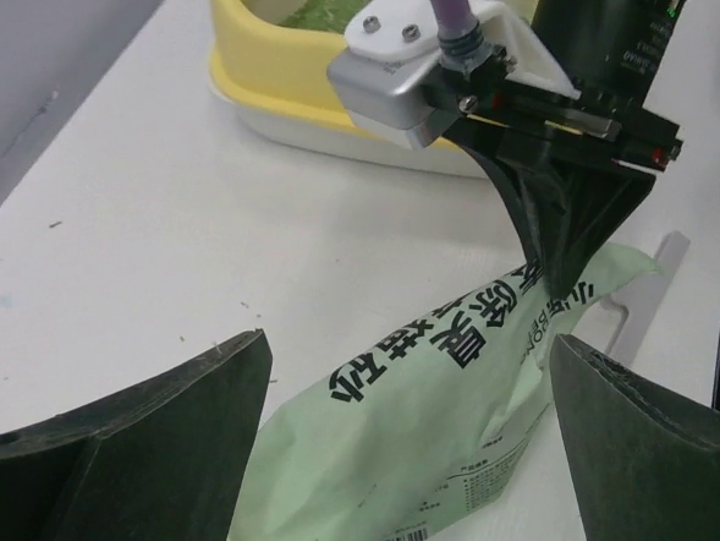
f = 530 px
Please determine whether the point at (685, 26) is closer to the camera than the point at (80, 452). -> no
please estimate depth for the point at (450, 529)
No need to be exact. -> roughly 0.38 m
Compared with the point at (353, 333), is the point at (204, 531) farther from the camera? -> no
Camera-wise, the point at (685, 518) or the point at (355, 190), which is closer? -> the point at (685, 518)
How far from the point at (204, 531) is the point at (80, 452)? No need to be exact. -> roughly 0.05 m
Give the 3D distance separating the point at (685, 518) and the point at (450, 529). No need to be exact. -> roughly 0.35 m
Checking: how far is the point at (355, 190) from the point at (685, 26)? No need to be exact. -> roughly 0.43 m
